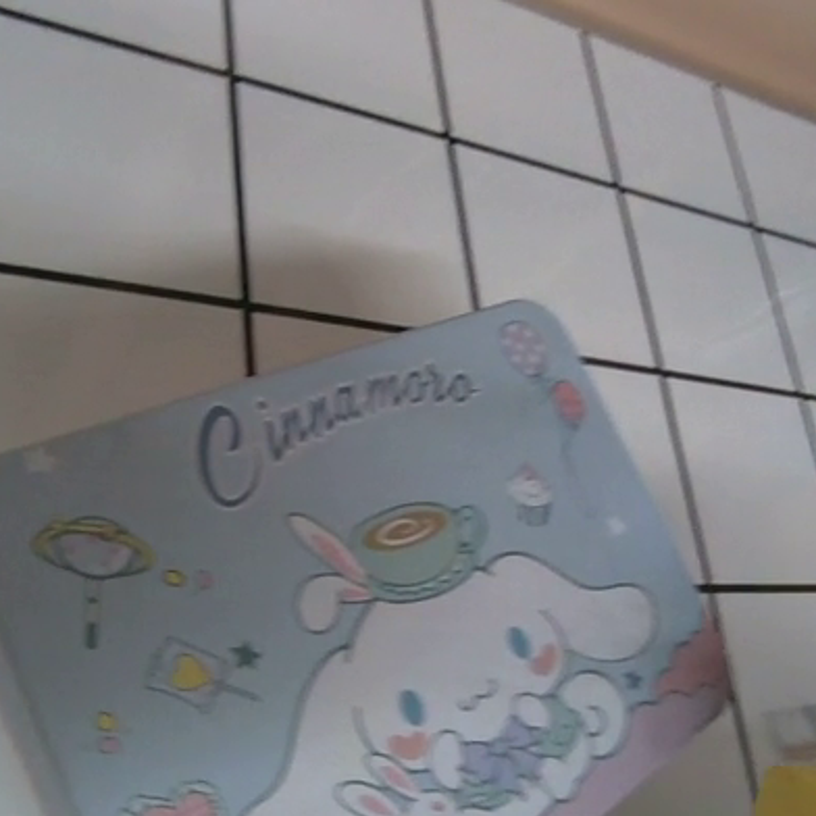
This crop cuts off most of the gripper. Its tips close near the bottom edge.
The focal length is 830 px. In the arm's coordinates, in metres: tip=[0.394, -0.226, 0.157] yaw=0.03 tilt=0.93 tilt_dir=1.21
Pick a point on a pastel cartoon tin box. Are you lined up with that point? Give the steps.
Pastel cartoon tin box: pixel (340, 627)
Spot straight below the gripper: (167, 811)
Error right in the image: about 0.034 m
Error up in the image: about 0.038 m
Image right, in the arm's axes = (cos(yaw), sin(yaw)) = (cos(0.03), sin(0.03)) = (1.000, 0.030)
Image up, in the arm's axes = (-sin(yaw), cos(yaw)) = (-0.030, 1.000)
Move = error right * image right + error up * image up = 0.034 * (1.000, 0.030) + 0.038 * (-0.030, 1.000) = (0.033, 0.039) m
New position = tip + move = (0.394, -0.226) + (0.033, 0.039) = (0.427, -0.187) m
Distance to move = sqrt(0.033^2 + 0.039^2) = 0.051 m
Lined up (within 0.02 m)? 0.051 >= 0.02, so no
